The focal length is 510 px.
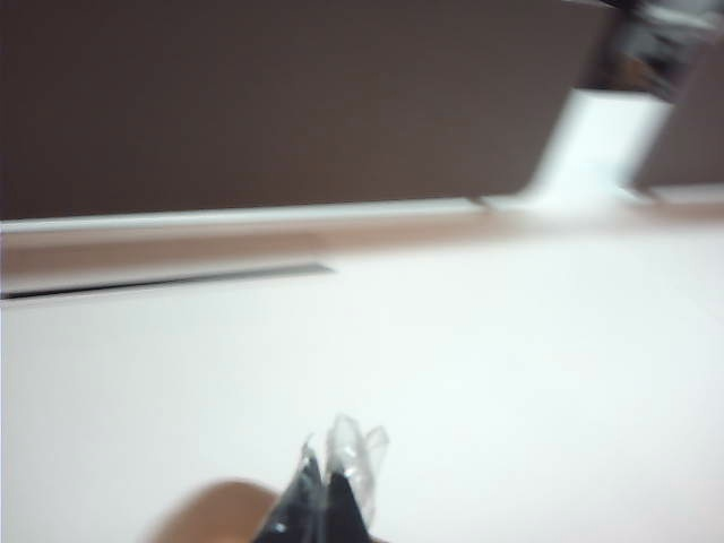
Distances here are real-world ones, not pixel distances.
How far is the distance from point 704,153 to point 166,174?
97.6cm

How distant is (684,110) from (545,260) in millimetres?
415

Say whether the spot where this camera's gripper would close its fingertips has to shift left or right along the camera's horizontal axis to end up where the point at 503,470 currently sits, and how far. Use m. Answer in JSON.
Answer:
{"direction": "right", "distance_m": 0.131}

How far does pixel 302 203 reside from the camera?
753 millimetres

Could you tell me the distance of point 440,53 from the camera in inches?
26.76

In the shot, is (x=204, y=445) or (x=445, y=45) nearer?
(x=204, y=445)

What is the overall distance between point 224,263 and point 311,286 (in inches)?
4.66

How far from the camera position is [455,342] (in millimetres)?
608

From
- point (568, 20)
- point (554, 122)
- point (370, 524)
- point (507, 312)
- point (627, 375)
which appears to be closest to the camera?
point (370, 524)

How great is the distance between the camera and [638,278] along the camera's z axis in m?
0.79

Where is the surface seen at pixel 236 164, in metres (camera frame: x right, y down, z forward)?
(-0.178, -0.143, 0.680)

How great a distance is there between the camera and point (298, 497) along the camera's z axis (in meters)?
0.09

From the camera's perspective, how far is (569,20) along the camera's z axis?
2.355 feet

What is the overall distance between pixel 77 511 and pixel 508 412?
1.287ft

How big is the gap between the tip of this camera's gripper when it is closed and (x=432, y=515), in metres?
0.38

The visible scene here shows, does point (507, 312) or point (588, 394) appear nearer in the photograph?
point (588, 394)

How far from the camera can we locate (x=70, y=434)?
1.437 feet

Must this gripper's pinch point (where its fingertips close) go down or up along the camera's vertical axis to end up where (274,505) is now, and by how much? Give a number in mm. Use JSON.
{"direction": "down", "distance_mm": 130}

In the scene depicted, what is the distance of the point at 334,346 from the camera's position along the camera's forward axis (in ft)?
1.88

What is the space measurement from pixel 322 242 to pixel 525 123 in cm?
36.9

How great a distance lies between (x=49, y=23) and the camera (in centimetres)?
51.5

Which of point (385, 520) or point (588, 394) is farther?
point (588, 394)

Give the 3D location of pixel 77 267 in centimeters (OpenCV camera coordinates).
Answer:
(-35.0, -0.6, 61.4)

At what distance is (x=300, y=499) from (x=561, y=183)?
106.4 cm

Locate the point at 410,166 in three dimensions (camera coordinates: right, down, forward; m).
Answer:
(0.058, -0.161, 0.778)

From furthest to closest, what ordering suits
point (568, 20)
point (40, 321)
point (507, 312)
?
point (568, 20), point (507, 312), point (40, 321)

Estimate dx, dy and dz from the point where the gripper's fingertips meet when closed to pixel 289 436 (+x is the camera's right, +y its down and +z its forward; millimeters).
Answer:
(-66, 111, 374)
